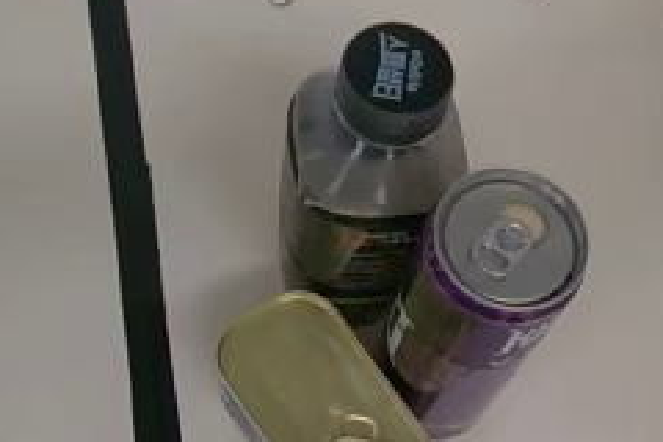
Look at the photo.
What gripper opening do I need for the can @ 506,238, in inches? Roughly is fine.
2 in.
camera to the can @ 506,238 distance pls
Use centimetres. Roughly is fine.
37 cm.
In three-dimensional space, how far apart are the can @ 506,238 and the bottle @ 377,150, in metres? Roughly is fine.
0.06 m.
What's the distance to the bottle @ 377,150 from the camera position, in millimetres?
383 mm.
